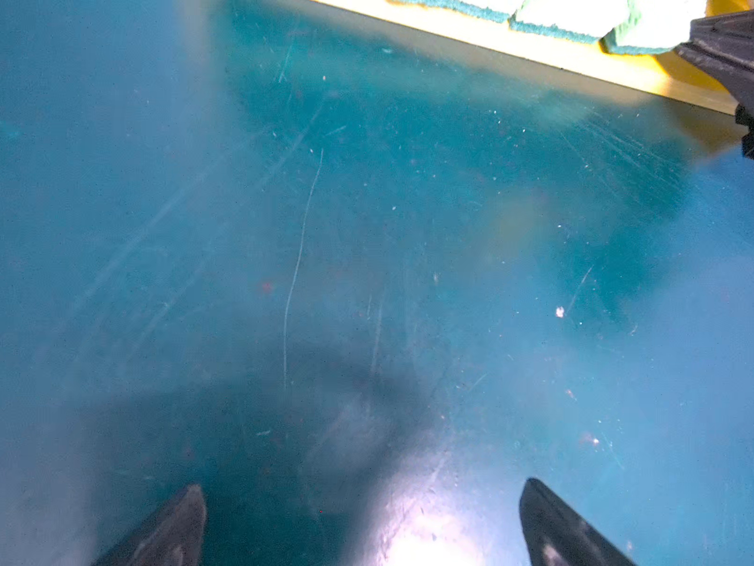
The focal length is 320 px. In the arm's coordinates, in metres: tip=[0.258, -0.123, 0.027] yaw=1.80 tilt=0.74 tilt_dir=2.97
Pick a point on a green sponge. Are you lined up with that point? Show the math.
Green sponge: pixel (579, 20)
Spot straight below the gripper: (339, 469)
Offset right in the picture ≈ 0.116 m
Offset up in the picture ≈ 0.196 m
Picture right, in the arm's axes = (cos(yaw), sin(yaw)) = (cos(1.80), sin(1.80)) = (-0.227, 0.974)
Picture up, in the arm's axes = (-sin(yaw), cos(yaw)) = (-0.974, -0.227)
Move = offset right × picture right + offset up × picture up = 0.116 × (-0.227, 0.974) + 0.196 × (-0.974, -0.227) = (-0.217, 0.068) m
New position = tip + move = (0.258, -0.123) + (-0.217, 0.068) = (0.041, -0.055) m
Length of the move = √((-0.217)² + 0.068²) = 0.227 m
Lined up (within 0.02 m)? 0.227 ≥ 0.02, so no
